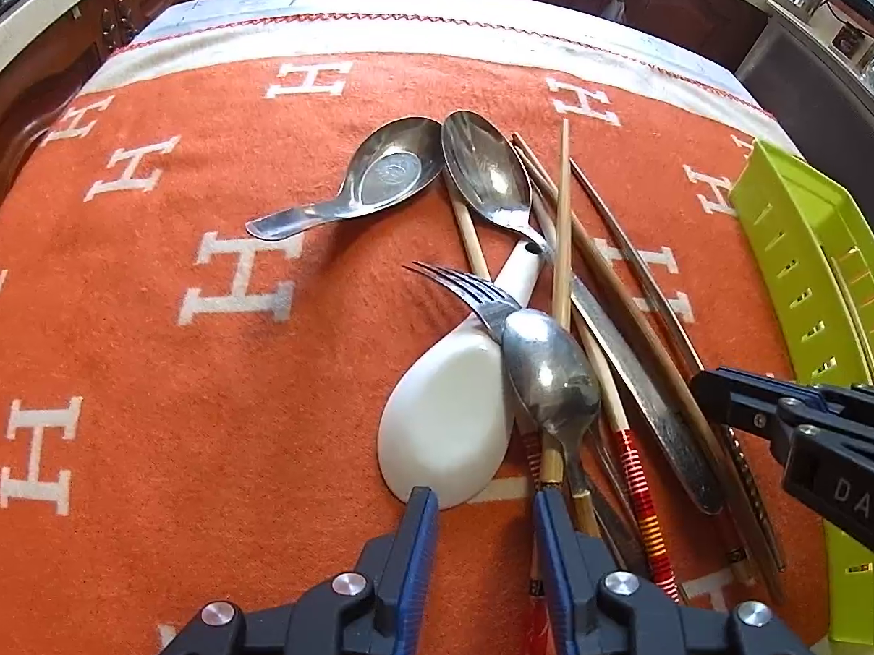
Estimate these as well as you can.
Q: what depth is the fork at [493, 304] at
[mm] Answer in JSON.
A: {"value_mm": 146}
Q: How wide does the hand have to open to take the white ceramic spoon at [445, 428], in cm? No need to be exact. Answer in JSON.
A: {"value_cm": 5}
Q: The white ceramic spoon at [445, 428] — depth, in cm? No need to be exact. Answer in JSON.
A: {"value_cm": 13}
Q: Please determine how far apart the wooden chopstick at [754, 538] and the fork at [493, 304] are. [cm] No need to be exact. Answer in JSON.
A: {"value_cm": 13}
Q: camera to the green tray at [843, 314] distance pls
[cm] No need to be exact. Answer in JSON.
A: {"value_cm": 16}
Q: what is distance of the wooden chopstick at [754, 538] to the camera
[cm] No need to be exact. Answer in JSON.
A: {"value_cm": 14}
